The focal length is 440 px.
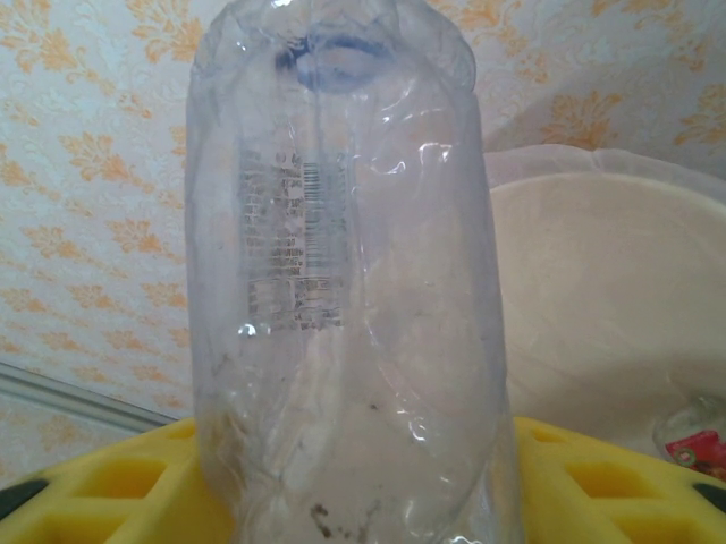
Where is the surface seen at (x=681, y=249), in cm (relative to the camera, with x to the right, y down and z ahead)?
(12.5, -0.7, 17.6)

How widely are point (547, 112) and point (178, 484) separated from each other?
32.0 cm

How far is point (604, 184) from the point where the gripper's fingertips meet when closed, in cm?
14.3

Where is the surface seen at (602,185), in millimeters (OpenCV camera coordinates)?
(94, -33, 177)

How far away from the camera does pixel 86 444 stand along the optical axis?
699 millimetres

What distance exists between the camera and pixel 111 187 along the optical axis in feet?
1.263

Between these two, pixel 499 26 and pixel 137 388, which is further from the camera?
pixel 137 388

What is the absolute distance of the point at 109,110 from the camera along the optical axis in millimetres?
327

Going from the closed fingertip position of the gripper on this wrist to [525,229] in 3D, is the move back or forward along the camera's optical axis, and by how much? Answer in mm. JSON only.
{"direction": "forward", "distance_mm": 141}

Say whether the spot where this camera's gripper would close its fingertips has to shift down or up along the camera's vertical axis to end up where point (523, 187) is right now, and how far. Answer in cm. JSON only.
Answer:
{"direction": "up", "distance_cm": 7.3}

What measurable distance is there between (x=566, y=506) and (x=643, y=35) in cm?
30.3

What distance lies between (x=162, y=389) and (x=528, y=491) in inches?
28.84

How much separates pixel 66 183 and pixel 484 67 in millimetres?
357

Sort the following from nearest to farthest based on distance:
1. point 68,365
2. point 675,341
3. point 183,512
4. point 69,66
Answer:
1. point 183,512
2. point 675,341
3. point 69,66
4. point 68,365

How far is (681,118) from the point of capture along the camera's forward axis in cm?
30.4

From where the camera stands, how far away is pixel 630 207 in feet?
0.585

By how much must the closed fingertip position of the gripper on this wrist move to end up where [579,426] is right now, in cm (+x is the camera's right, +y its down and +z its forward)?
(18.2, 10.1, 28.6)

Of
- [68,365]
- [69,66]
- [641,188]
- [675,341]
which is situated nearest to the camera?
[641,188]

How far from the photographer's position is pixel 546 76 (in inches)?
11.35

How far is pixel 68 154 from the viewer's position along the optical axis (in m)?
0.361

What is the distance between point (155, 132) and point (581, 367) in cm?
37.3

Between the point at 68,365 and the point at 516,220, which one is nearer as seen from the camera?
the point at 516,220

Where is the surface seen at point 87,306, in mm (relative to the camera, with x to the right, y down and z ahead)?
(-338, 46, 531)

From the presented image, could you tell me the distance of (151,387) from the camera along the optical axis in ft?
2.271

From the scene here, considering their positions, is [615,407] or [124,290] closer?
[615,407]

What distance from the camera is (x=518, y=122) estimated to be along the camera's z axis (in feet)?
1.031

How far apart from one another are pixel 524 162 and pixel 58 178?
385mm
